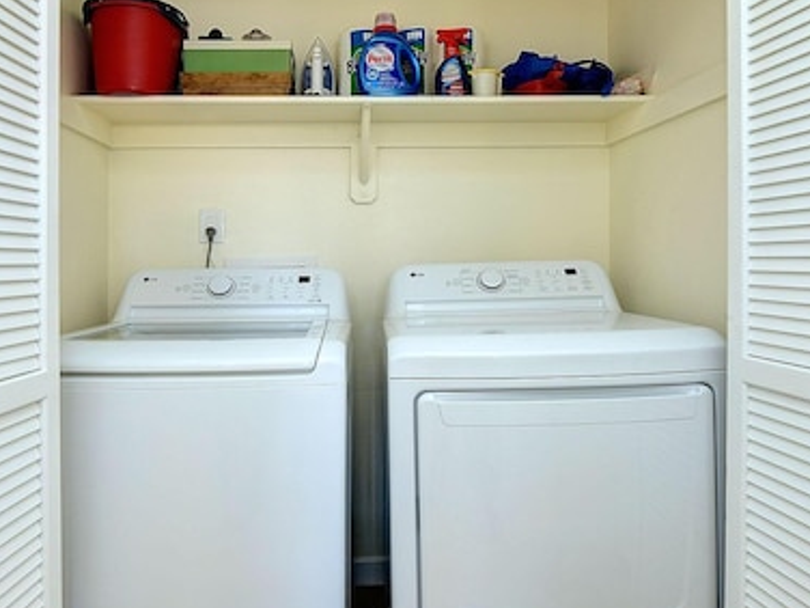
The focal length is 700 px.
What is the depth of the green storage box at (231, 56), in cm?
197.5
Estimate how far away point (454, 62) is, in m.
2.035
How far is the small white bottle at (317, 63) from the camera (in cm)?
202.0
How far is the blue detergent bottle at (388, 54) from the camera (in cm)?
197.9
